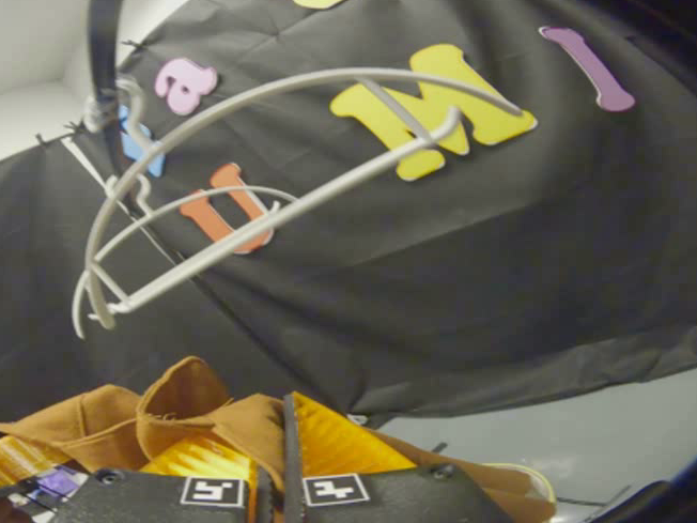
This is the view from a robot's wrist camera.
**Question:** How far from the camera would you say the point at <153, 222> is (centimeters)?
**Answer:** 85.1

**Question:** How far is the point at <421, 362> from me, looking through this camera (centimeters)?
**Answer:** 102.8

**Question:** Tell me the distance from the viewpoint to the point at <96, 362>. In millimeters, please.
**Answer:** 861

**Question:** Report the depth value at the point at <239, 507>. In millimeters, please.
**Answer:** 58

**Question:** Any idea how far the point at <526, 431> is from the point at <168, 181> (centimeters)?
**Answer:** 138.4

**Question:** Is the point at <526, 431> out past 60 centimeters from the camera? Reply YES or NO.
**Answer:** YES

